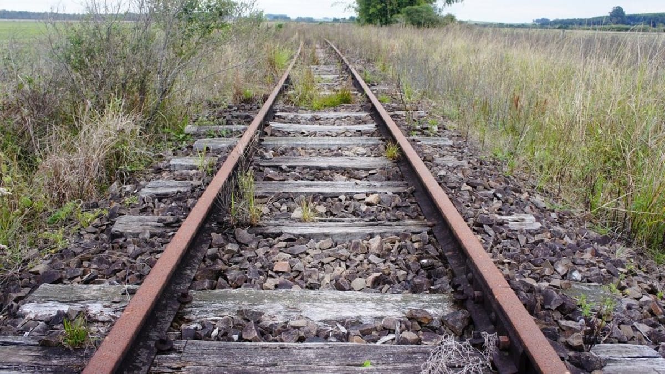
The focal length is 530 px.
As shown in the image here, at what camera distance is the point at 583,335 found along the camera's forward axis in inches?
82.7

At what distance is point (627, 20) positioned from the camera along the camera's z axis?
6941 millimetres

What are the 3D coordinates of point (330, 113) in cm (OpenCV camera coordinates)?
(-2, -93, 666)

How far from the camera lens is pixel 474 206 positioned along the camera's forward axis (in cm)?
357

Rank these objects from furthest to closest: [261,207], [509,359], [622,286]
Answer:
[261,207]
[622,286]
[509,359]

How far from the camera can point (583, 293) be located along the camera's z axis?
2492mm

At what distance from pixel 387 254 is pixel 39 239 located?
6.64ft

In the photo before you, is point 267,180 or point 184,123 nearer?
point 267,180

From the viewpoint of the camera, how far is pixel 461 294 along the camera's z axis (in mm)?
2416

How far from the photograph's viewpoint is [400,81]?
858 cm

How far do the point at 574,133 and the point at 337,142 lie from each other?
214 cm

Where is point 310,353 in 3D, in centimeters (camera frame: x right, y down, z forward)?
(-8, 63, 200)

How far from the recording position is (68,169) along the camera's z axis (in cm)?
373

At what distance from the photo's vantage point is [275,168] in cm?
442

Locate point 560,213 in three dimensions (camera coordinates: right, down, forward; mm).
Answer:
(1550, 181, 3578)

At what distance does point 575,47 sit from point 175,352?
6971mm

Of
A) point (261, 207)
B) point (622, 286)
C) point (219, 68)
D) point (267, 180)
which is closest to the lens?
point (622, 286)

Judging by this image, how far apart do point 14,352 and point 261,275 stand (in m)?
1.12

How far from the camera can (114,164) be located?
4230 mm

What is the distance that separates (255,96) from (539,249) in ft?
16.8

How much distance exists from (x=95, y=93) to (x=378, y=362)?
424 centimetres

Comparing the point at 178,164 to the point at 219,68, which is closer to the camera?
the point at 178,164
